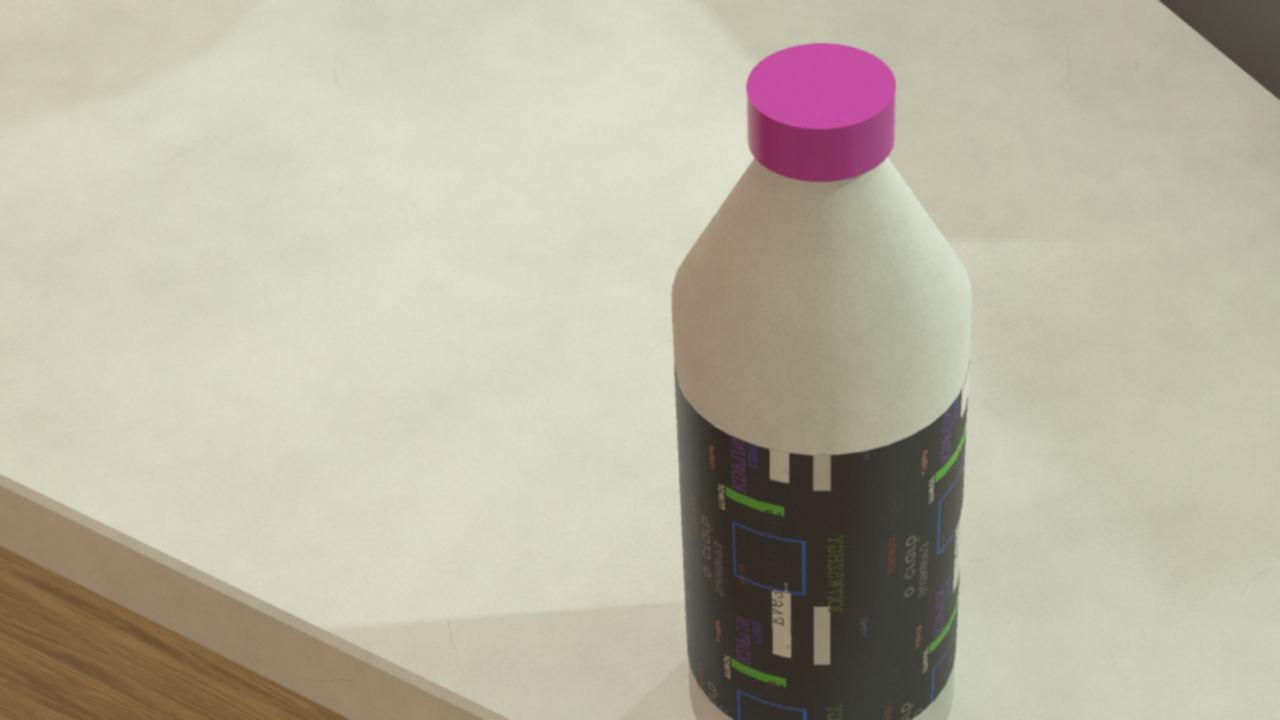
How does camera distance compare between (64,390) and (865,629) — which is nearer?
(865,629)

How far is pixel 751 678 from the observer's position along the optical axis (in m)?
0.617

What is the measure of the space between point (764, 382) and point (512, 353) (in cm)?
21.0

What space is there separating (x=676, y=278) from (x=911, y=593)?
8.9 centimetres

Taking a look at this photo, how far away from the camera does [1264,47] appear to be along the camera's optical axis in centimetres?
83.2

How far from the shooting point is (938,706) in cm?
63.7

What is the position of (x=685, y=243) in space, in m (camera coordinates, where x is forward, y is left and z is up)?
(0.792, -0.013, 0.034)

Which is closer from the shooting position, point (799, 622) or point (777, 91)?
point (777, 91)

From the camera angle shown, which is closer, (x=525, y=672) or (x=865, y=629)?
(x=865, y=629)

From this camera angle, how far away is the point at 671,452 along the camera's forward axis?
724mm

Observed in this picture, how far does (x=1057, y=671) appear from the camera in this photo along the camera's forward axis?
2.160 feet

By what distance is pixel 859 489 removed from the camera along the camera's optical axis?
573mm

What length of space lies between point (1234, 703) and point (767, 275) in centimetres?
18.0

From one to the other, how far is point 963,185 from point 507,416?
0.164 m

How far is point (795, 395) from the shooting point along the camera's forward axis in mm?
556

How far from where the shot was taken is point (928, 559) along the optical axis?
598 millimetres

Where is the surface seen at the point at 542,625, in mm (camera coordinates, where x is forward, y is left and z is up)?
(678, 24, -66)
